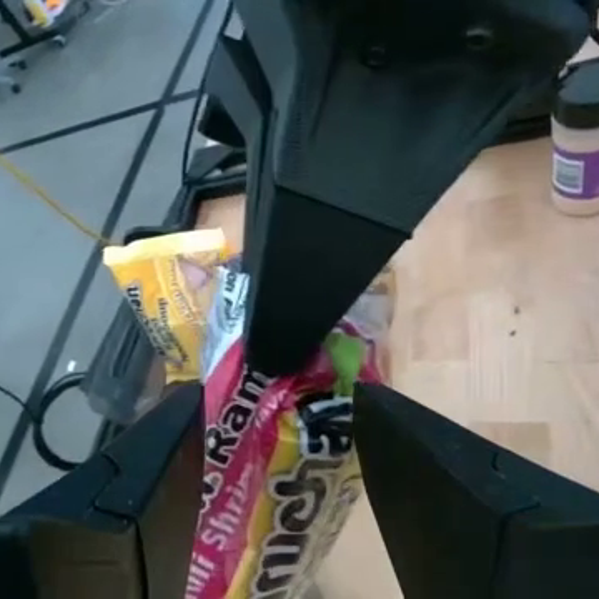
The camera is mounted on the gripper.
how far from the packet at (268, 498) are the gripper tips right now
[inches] Roughly 0.8 in
